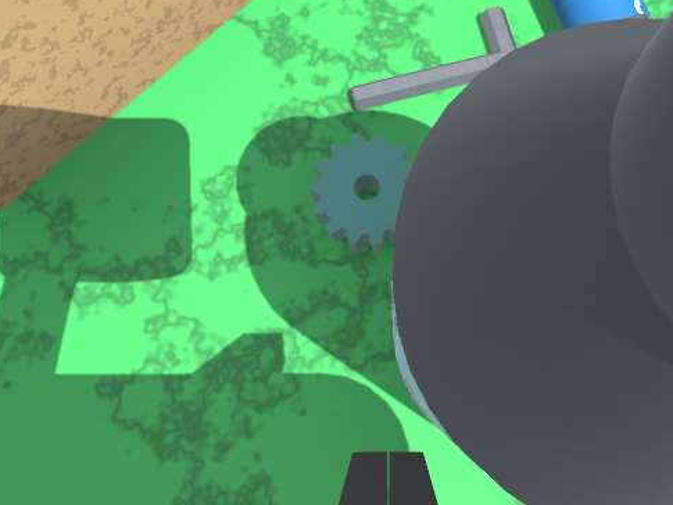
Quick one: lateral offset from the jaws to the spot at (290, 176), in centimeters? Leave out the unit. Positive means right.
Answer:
-2.5
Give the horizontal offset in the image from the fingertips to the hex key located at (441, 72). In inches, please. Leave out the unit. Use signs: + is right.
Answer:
0.6
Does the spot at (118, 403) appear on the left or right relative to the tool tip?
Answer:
left
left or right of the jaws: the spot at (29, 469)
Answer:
left
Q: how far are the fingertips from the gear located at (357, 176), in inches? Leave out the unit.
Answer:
3.8
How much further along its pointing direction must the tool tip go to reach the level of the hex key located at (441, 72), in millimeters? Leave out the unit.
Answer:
117
